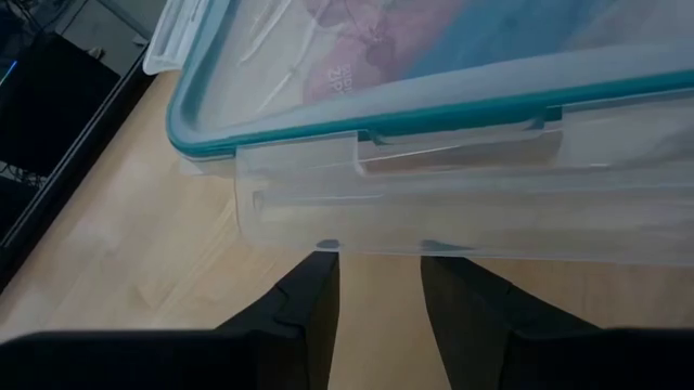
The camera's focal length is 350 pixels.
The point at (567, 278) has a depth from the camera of 5.7 in.
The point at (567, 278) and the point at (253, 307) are 5.3 in apart.
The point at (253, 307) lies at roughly 2.6 in from the camera.
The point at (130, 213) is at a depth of 11.8 in.
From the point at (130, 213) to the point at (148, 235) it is 1.6 in.
